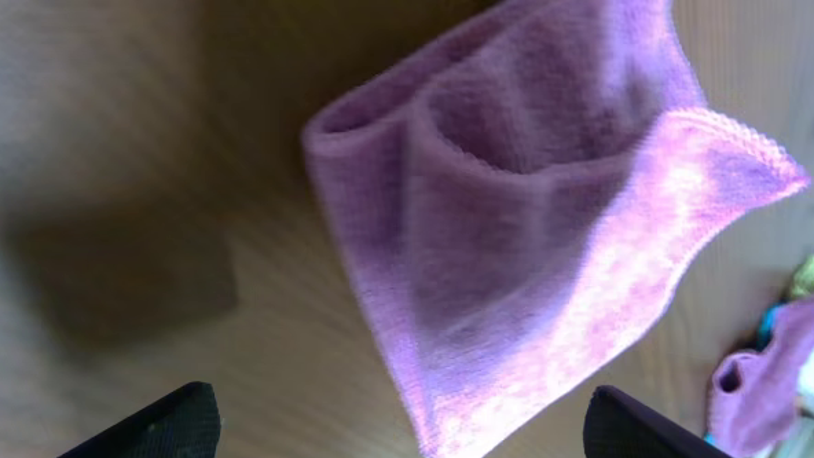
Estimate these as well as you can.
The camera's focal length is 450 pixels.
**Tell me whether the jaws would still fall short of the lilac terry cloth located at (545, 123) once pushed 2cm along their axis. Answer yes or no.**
yes

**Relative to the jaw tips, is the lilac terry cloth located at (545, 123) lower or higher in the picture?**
higher

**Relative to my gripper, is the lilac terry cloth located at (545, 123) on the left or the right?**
right

